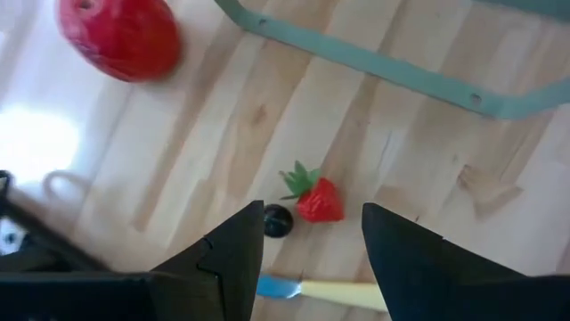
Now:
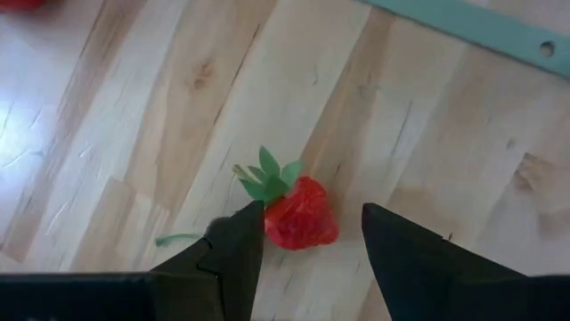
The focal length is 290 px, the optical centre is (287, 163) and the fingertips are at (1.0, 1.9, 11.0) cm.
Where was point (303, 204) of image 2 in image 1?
[321, 194]
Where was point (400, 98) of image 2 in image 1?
[383, 130]
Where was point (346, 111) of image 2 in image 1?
[349, 137]
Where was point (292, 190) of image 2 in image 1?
[315, 186]
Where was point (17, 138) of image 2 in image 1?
[142, 155]
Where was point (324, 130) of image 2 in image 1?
[335, 149]
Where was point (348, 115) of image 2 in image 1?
[350, 140]
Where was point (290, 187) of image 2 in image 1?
[314, 184]
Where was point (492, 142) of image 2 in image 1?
[442, 157]
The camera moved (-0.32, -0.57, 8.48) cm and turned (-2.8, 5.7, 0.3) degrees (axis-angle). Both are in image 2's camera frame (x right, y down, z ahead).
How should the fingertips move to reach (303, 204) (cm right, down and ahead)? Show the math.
Match in image 1: (321, 194)
Lens distortion: small
With the camera's turn undone = (321, 194) rotated by (2.8, -5.7, -0.3) degrees = (292, 179)
Parallax in y = 179 - 204 = -25 px
Pixels from centre = 179 - 163 = 16 px
Depth = (focal length * move down - pixels from centre * move ahead) / parallax = (290 * (-0.57) - 16 * 8.48) / (-25) = (-165.3 - 135.68) / (-25) = -300.98 / (-25) = 12.0 cm
Right of the camera = (x - centre x) * depth / focal length = (303 - 287) * 12.0 / 290 = 0.7 cm
Down from the camera = (y - centre y) * depth / focal length = (204 - 163) * 12.0 / 290 = 1.7 cm
Offset = (right, down, depth) - fingertips = (0.7, 1.7, 12.0) - (1.0, 1.9, 11.0) = (-0.3, -0.2, 1.0) cm
Between the fingers? maybe
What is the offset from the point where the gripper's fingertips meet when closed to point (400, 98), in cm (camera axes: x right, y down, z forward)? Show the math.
Match in image 1: (383, 130)
Lens distortion: small
With the camera's turn undone = (383, 130) rotated by (2.8, -5.7, -0.3) degrees = (352, 116)
Parallax in x = 352 - 400 = -48 px
Pixels from centre = 352 - 287 = 65 px
Depth = (focal length * move right - pixels from centre * move ahead) / parallax = (290 * (-0.32) - 65 * 8.48) / (-48) = (-92.8 - 551.2) / (-48) = -644 / (-48) = 13.4 cm
Right of the camera = (x - centre x) * depth / focal length = (400 - 287) * 13.4 / 290 = 5.2 cm
Down from the camera = (y - centre y) * depth / focal length = (98 - 163) * 13.4 / 290 = -3.0 cm
Offset = (right, down, depth) - fingertips = (5.2, -3.0, 13.4) - (1.0, 1.9, 11.0) = (4.2, -4.9, 2.4) cm
Between the fingers? no
